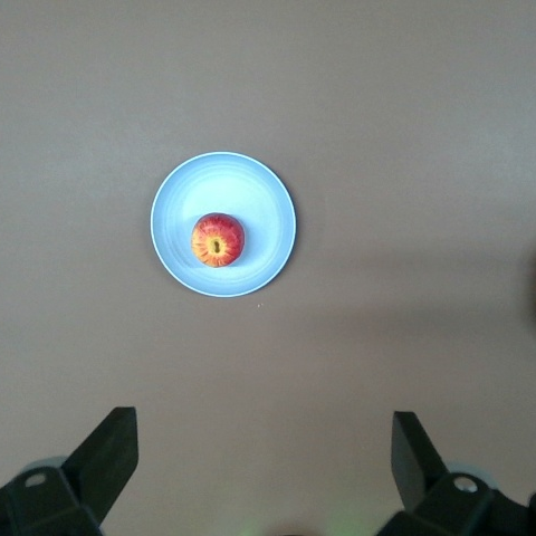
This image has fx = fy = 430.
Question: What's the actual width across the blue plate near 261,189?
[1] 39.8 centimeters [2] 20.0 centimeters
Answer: [2]

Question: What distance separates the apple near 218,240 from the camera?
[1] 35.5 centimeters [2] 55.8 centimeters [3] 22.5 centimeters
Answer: [2]

